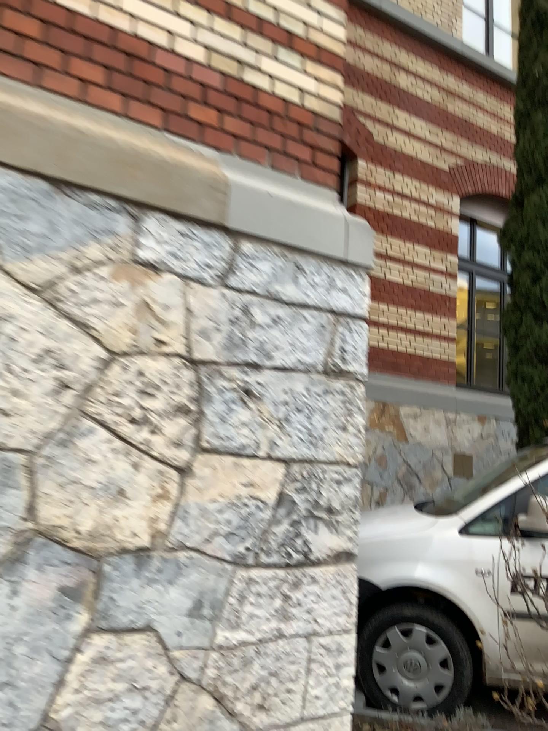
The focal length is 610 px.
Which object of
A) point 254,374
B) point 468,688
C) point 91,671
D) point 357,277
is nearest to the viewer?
point 91,671

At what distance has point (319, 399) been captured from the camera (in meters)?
2.03

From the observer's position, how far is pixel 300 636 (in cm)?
189

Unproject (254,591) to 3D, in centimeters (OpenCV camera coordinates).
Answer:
(-6, 70, 183)

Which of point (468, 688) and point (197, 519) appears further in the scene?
point (468, 688)

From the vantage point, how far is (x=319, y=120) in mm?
2324

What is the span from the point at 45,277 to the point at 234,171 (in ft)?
2.36

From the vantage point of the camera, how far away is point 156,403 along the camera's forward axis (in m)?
1.74

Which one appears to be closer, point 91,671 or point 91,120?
point 91,671

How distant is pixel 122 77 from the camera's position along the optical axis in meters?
1.90

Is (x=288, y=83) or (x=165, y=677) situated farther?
(x=288, y=83)

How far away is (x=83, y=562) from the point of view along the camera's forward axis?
1.59 m

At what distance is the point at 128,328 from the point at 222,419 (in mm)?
393

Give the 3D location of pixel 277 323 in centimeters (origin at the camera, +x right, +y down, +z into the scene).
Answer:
(1, -11, 198)

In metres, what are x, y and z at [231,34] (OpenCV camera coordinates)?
(-0.15, -1.14, 2.13)

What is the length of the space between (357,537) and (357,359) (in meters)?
1.62

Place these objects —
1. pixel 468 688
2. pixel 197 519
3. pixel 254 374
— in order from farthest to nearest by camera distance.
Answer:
pixel 468 688, pixel 254 374, pixel 197 519

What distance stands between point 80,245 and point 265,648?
50.9 inches

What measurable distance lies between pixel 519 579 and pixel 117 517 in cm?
168

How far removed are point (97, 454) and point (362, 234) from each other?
1.20 m

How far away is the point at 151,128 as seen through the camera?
1916 millimetres

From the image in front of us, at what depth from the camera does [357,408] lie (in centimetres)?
208

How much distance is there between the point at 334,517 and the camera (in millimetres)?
2033
